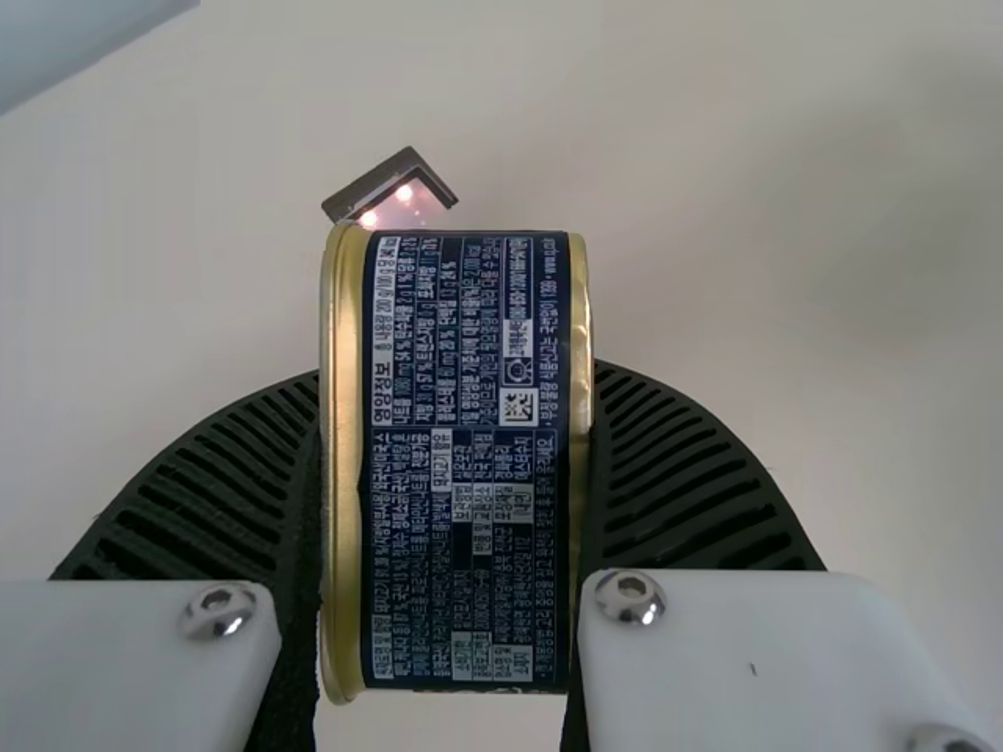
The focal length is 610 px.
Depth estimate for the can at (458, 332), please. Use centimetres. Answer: Somewhere near 10.7 centimetres.
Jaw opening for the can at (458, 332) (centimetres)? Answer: Around 4.5 centimetres across.
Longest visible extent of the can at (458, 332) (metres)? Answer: I make the can at (458, 332) about 0.080 metres.
